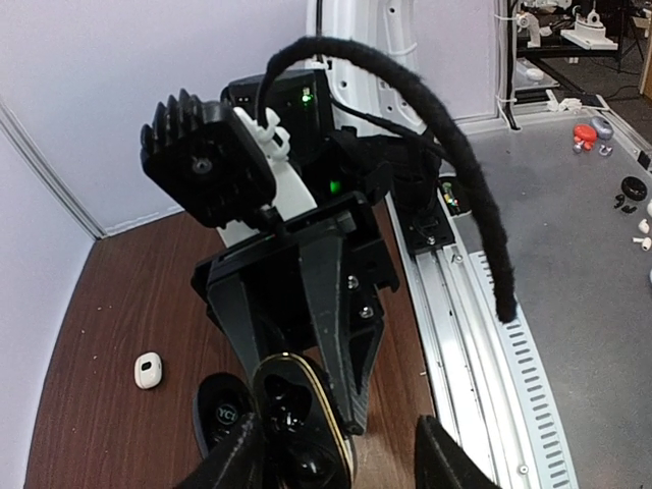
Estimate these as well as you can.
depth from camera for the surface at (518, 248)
42.4cm

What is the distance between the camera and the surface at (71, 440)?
39.2cm

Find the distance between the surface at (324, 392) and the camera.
9.9cm

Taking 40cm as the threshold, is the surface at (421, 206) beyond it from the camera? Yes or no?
yes

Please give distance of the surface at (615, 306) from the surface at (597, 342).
6.2cm

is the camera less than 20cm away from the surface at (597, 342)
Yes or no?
no

